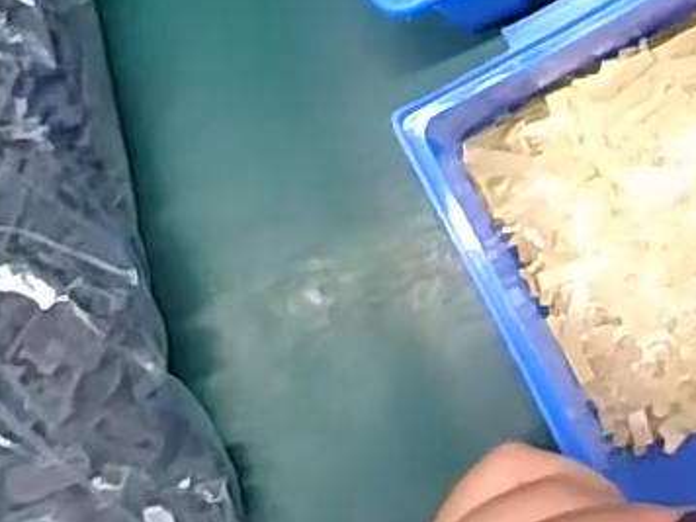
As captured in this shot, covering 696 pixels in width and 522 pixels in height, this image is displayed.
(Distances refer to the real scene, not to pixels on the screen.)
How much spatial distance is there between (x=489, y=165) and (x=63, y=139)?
11.9 centimetres

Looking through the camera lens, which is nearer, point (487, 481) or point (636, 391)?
point (487, 481)

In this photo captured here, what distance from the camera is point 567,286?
1.049ft

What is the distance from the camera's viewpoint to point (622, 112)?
1.047 ft

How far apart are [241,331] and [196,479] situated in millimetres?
49

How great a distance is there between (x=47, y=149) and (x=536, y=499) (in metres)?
0.169

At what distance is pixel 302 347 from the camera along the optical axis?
35.6cm

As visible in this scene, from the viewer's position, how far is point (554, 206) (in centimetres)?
32.3

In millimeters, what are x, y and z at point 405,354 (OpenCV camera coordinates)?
(18, 29, 350)

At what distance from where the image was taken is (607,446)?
0.319 m

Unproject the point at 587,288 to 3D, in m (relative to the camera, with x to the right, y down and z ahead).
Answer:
(0.068, 0.008, 0.318)

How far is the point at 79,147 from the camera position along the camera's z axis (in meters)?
0.332

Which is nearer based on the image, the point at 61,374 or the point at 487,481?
the point at 487,481

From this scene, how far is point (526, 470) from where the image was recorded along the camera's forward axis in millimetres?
251

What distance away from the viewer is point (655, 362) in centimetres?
31.5

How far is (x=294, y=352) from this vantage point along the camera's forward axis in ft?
1.171

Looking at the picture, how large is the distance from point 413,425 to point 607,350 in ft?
0.217

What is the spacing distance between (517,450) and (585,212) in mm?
91

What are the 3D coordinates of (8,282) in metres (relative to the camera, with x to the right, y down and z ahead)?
(-0.085, 0.005, 0.310)

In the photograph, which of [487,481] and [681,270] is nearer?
[487,481]
